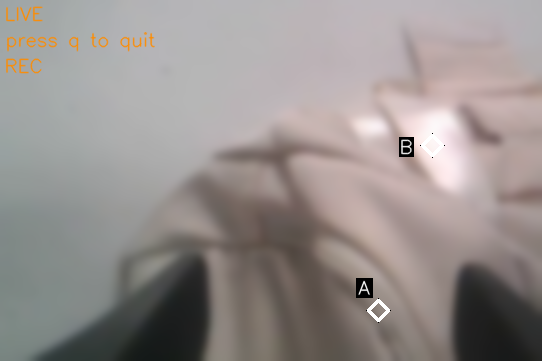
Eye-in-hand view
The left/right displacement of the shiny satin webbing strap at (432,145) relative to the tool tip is 2 inches to the right.
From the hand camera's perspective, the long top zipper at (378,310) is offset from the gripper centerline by 1 inch down.
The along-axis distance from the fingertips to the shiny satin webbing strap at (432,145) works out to 6 inches.
